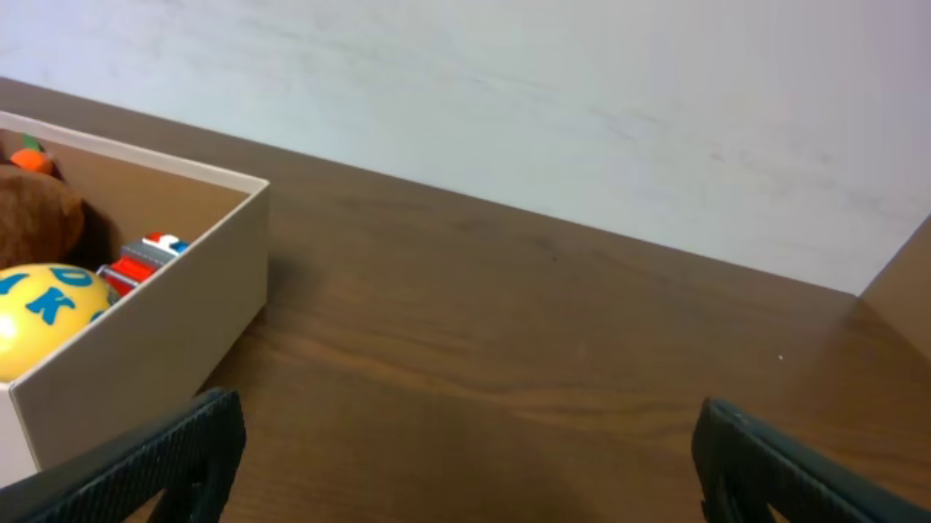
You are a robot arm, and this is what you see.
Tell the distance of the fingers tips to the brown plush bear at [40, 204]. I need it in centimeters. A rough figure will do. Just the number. 30
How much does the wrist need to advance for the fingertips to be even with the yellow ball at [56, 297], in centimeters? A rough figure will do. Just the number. 10
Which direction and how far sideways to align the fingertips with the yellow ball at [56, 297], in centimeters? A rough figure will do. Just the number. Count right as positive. -17
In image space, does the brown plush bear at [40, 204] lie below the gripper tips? no
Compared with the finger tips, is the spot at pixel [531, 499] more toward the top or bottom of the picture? bottom
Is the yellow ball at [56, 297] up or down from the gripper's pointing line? down
